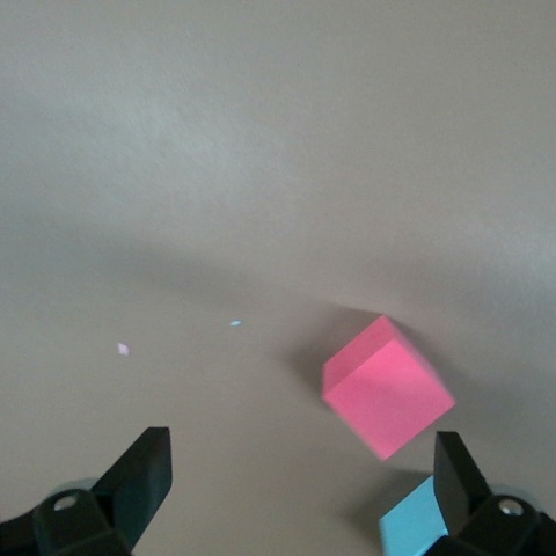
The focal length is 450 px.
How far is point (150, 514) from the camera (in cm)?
13.5
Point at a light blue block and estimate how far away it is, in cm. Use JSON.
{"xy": [411, 526], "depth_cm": 32.3}
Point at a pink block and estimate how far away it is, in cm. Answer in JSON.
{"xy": [380, 385], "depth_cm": 28.1}
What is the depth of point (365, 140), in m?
0.314
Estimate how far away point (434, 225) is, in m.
0.323
